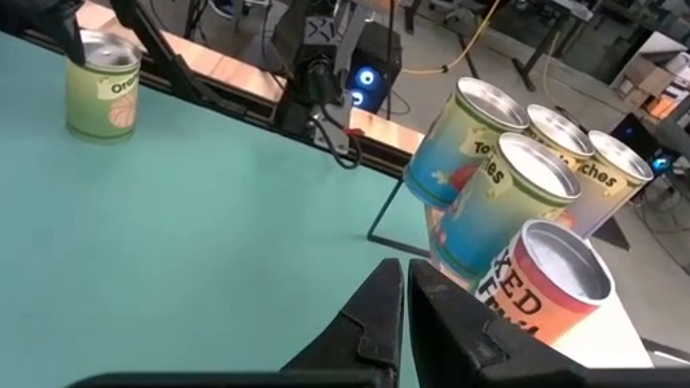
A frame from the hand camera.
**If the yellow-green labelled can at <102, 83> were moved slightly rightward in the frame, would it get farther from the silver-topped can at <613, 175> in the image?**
No

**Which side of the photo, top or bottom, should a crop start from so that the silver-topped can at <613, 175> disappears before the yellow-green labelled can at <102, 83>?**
Bottom

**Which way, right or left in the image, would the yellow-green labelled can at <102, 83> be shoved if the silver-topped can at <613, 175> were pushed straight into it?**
Left

